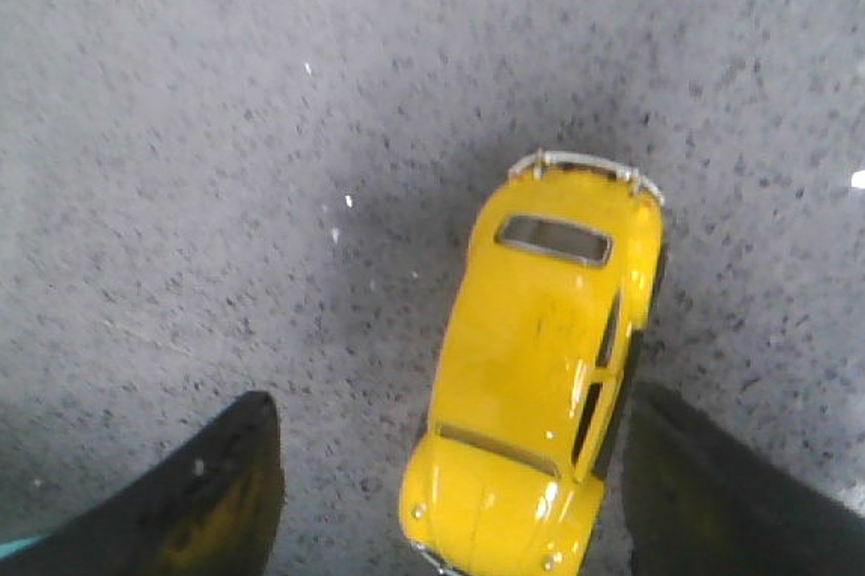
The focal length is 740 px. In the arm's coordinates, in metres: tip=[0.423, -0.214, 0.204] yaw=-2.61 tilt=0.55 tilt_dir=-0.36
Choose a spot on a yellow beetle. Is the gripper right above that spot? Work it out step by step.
Yellow beetle: at (502, 487)
Going straight down, the gripper lands at: (518, 433)
Gap right in the picture ≈ -0.005 m
Gap up in the picture ≈ -0.013 m
Picture right, in the arm's axes = (cos(yaw), sin(yaw)) = (cos(-2.61), sin(-2.61)) = (-0.862, -0.507)
Picture up, in the arm's axes = (-sin(yaw), cos(yaw)) = (0.507, -0.862)
Move = gap right × picture right + gap up × picture up = -0.005 × (-0.862, -0.507) + (-0.013) × (0.507, -0.862) = (-0.002, 0.014) m
New position = tip + move = (0.423, -0.214) + (-0.002, 0.014) = (0.421, -0.200) m
Distance to move = √((-0.002)² + 0.014²) = 0.014 m
Lined up (within 0.02 m)? 0.014 < 0.02, so yes
